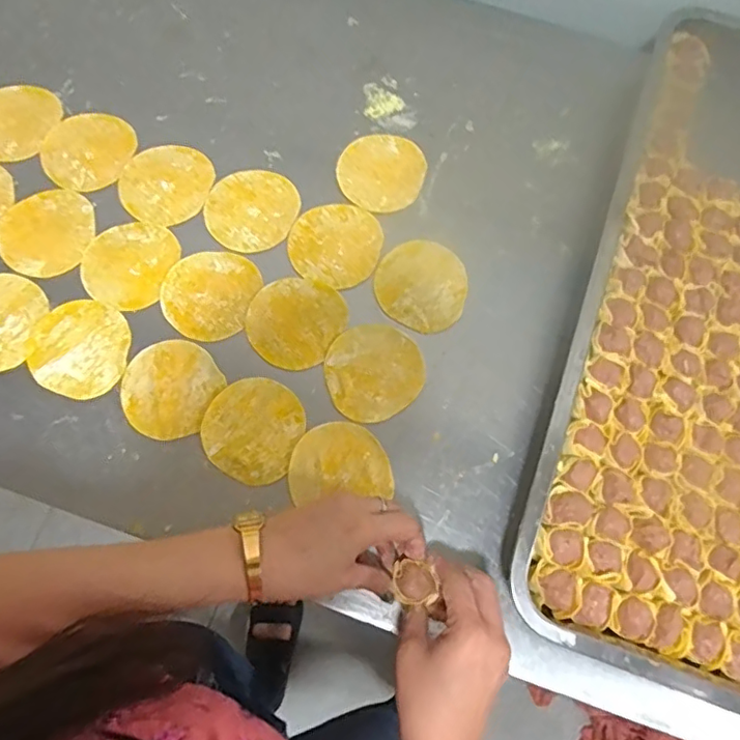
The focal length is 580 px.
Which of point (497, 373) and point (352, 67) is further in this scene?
point (352, 67)

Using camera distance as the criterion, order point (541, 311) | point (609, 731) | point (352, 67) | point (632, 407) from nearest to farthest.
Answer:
point (632, 407), point (541, 311), point (352, 67), point (609, 731)

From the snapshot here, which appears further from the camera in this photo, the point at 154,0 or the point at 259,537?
the point at 154,0

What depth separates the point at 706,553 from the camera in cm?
43.4

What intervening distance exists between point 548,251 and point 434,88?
20.4 centimetres

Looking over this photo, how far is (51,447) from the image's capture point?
1.513 feet

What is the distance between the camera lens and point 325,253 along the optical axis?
520mm

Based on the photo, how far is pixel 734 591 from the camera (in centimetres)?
42.8

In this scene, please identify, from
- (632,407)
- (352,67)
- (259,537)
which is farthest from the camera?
(352,67)

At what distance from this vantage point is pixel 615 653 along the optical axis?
394 millimetres

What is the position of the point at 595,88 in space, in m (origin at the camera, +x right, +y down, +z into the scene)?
(0.224, -0.279, 0.580)

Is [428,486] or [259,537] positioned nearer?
[259,537]

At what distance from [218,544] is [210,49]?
0.487 meters

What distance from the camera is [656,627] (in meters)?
0.414

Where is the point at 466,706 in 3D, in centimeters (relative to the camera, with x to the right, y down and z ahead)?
(5.7, 19.8, 34.4)

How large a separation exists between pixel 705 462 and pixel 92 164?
1.916 ft

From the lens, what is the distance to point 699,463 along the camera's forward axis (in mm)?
458

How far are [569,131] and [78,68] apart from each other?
19.00 inches

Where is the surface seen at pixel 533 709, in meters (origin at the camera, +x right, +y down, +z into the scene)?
(0.322, 0.670, 1.153)

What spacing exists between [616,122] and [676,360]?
0.803 ft

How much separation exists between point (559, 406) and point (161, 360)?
12.66 inches

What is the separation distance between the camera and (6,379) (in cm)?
47.6

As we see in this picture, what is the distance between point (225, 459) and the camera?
18.26 inches
